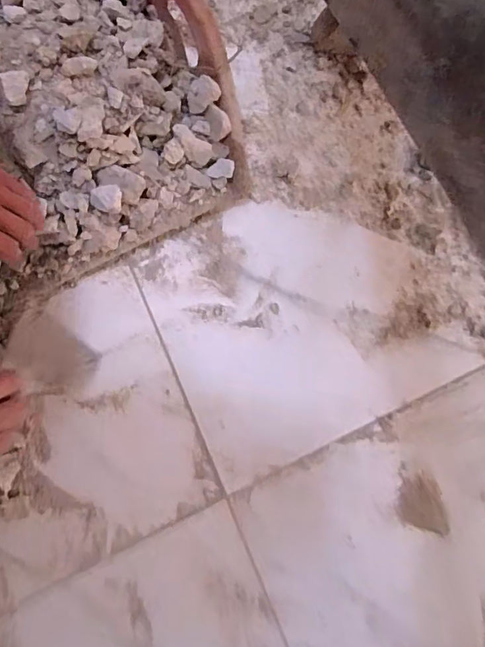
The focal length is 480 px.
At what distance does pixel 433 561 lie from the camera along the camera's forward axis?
0.613 meters

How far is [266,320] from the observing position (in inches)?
23.06

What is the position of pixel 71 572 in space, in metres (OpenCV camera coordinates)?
(-0.176, 0.218, 0.555)

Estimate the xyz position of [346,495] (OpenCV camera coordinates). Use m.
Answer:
(0.090, 0.144, 0.600)

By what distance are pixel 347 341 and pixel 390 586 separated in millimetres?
217

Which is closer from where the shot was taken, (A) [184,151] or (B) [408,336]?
(A) [184,151]

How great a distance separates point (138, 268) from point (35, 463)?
0.222 metres

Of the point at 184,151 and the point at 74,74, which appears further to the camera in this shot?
the point at 184,151

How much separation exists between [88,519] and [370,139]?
0.526 meters

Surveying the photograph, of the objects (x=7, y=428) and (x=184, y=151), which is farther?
(x=184, y=151)

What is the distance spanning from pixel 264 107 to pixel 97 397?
1.297ft

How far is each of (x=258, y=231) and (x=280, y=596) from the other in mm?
346

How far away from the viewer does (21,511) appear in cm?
54.2

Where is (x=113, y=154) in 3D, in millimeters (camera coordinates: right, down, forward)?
(-137, -180, 469)

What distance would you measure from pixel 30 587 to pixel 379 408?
1.280ft

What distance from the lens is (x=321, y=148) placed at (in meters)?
0.590

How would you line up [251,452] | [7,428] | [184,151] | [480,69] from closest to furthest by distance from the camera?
[480,69]
[7,428]
[184,151]
[251,452]

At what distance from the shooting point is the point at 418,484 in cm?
60.4

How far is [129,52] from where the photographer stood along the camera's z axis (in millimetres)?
455

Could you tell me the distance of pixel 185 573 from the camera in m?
0.573

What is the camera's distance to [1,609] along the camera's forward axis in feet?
1.799

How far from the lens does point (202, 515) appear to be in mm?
577

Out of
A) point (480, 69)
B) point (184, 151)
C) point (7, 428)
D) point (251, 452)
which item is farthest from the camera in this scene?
point (251, 452)
